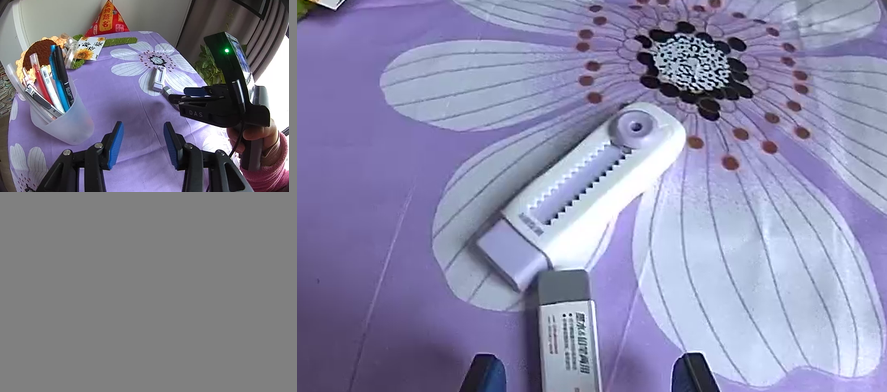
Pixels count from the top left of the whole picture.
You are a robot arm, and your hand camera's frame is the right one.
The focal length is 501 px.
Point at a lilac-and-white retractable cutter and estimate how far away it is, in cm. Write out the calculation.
Position in the image: (585, 195)
Edges: (556, 162), (613, 224)
Span in pixels = √((613 - 556)² + (224 - 162)²) = 84 px
Actual span ≈ 2.7 cm
Depth = focal length · actual span / span in pixels = 501 · 2.7 / 84 = 16.1 cm
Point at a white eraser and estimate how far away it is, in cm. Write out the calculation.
Position in the image: (572, 380)
Edges: (540, 387), (601, 383)
Span in pixels = √((601 - 540)² + (387 - 383)²) = 61 px
Actual span ≈ 1.7 cm
Depth = focal length · actual span / span in pixels = 501 · 1.7 / 61 = 14.0 cm
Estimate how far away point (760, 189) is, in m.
0.168
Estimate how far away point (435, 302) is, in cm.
15.5
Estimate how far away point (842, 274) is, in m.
0.151
